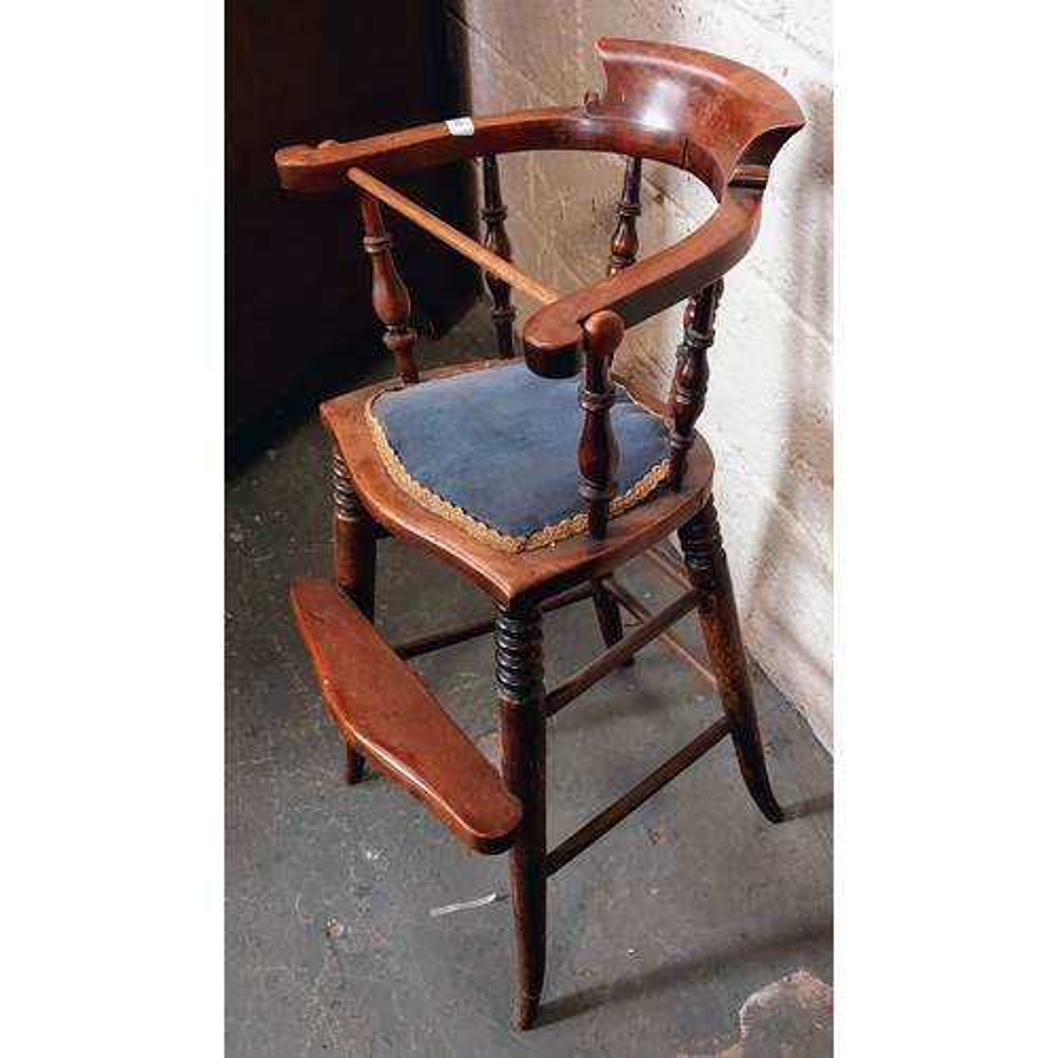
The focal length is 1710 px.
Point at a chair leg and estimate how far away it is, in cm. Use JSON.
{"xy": [525, 788], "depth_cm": 162.1}
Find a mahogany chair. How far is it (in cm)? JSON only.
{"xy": [540, 455], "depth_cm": 162.3}
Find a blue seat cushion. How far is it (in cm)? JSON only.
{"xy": [508, 451], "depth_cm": 163.2}
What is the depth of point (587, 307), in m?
1.385
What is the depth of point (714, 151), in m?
1.594
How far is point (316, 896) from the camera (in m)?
1.920
